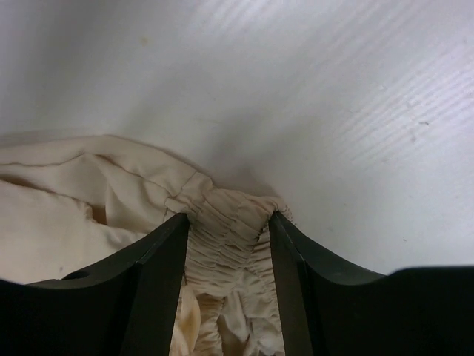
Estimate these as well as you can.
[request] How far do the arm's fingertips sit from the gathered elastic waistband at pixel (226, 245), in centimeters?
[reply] Distance is 1.6 centimeters.
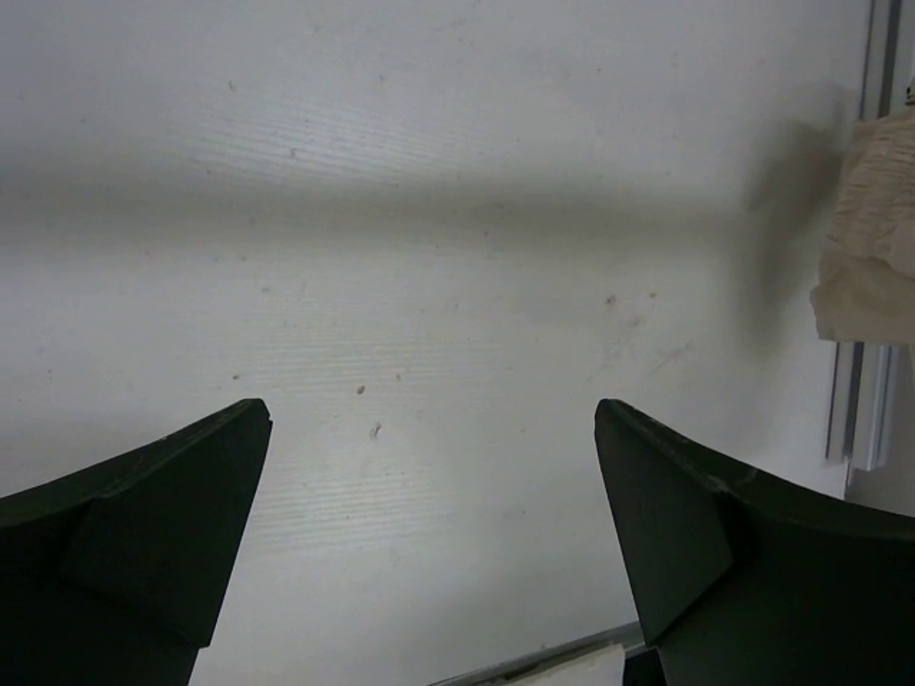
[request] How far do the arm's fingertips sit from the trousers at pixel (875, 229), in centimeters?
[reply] Distance is 44.5 centimeters.
